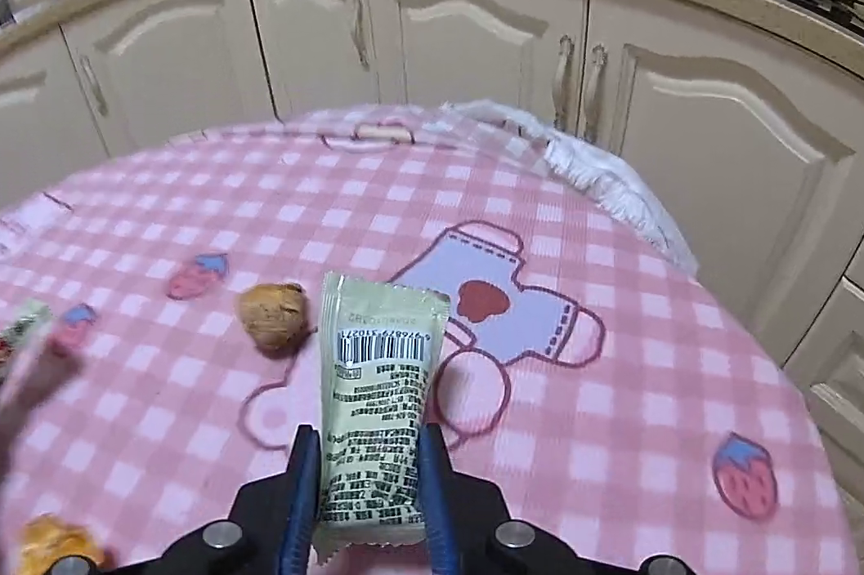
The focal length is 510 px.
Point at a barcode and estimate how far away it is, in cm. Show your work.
Location: (379, 349)
Endpoints: (336, 347), (428, 345)
Size in pixels = √((428 − 336)² + (347 − 345)²) = 92 px
True size ≈ 2.4 cm
Distance from the camera = focal length × true size ÷ size in pixels = 510 × 2.4 ÷ 92 = 13.3 cm
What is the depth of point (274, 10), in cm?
94.0
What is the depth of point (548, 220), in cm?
21.7
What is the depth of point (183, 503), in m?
0.145
